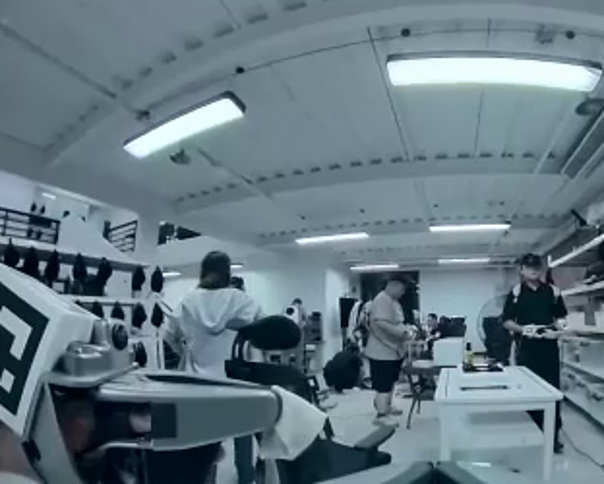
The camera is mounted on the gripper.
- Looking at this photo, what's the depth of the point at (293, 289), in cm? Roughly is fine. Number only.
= 568
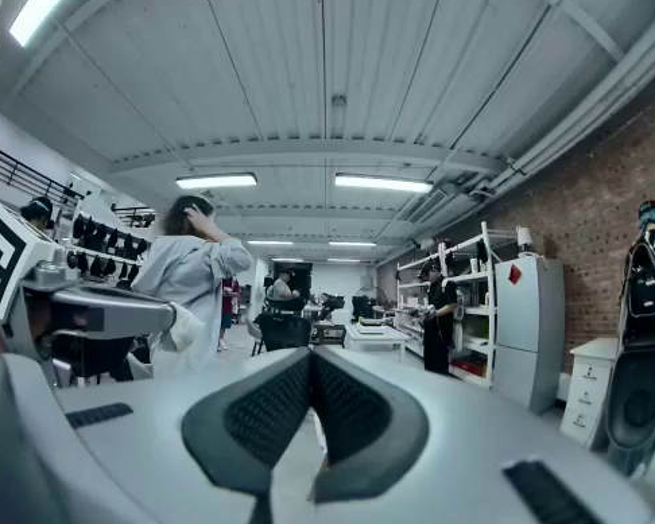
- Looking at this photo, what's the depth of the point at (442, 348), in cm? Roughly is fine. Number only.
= 227
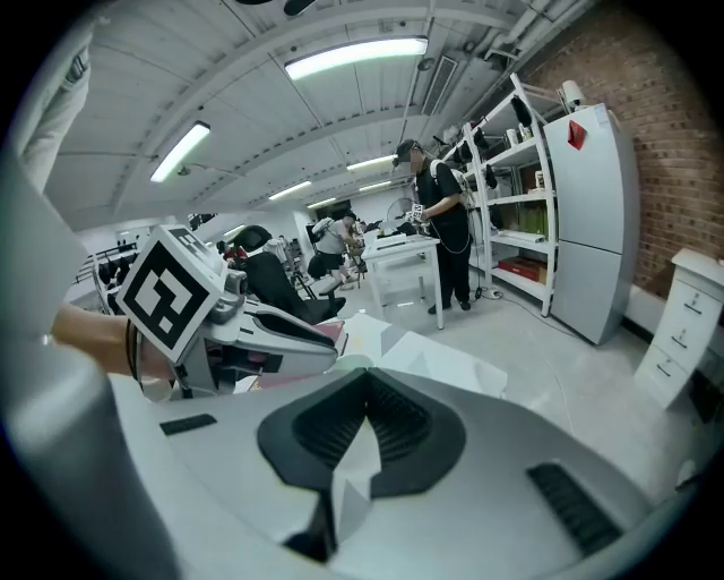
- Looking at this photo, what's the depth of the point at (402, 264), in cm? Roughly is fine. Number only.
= 157
